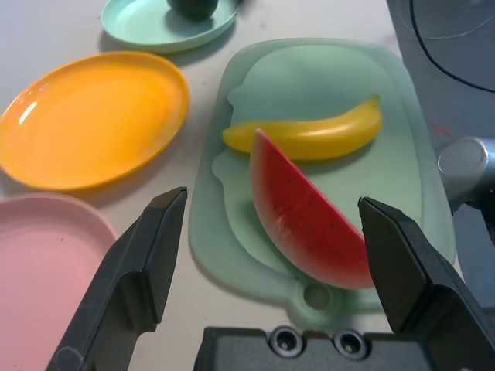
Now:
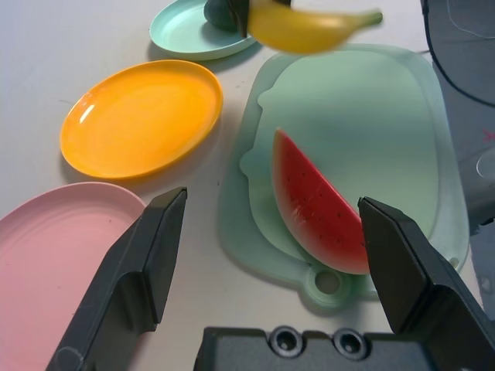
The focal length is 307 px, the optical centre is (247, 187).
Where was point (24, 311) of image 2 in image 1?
out of view
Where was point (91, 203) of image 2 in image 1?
[39, 219]
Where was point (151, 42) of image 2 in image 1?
[103, 31]
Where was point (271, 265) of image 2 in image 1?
[254, 281]
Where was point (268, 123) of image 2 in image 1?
[240, 122]
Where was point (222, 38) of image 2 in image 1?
[186, 28]
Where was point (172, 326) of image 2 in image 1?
[144, 360]
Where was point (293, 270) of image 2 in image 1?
[279, 286]
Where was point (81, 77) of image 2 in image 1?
[20, 71]
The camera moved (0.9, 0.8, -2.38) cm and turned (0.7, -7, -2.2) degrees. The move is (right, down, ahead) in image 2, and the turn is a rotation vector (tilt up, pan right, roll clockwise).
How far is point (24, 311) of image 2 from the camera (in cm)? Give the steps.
Match in image 1: out of view, so can't triangulate
Estimated depth: about 23.2 cm
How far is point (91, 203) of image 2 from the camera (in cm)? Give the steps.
Match in image 1: (39, 219)
Lens distortion: small
Corrected for the turn = (39, 219) rotated by (-0.7, 7, 2.2) degrees = (89, 214)
Parallax in y = 214 - 203 = 11 px
Pixels from centre = 214 - 187 = 27 px
Depth = (focal length * move down - pixels from centre * move ahead) / parallax = (307 * 0.8 - 27 * (-2.38)) / 11 = (245.6 - (-64.26)) / 11 = 309.86 / 11 = 28.2 cm
